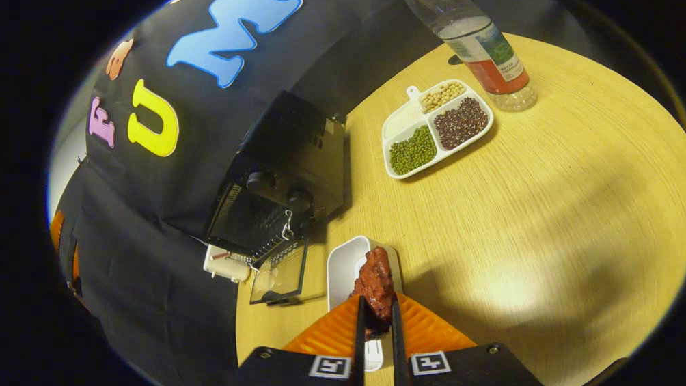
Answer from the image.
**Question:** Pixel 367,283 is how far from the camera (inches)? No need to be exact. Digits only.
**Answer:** 5

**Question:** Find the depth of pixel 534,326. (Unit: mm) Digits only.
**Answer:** 82

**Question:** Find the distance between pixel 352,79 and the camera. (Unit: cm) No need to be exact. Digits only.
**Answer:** 46

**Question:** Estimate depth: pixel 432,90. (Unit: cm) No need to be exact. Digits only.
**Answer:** 27

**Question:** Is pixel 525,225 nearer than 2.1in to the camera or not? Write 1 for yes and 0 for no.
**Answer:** 0

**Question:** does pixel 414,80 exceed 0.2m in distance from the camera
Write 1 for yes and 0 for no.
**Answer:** 1

